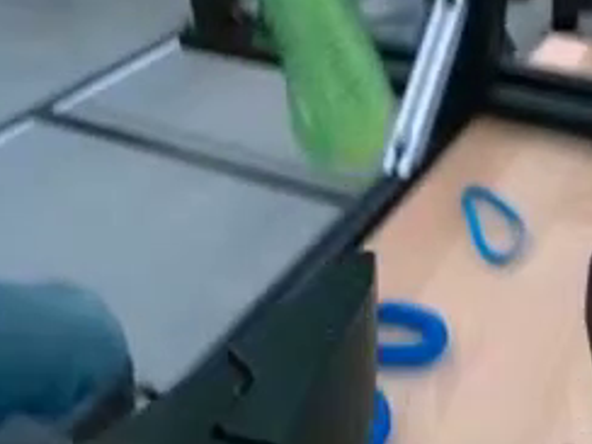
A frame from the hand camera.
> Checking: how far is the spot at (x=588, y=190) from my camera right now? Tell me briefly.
Looks like 0.51 metres.
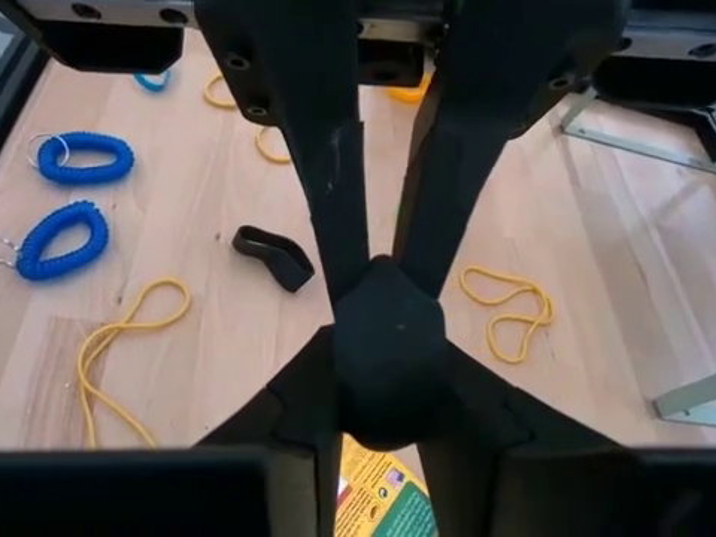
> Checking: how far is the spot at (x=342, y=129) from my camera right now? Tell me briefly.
Looks like 0.09 metres.
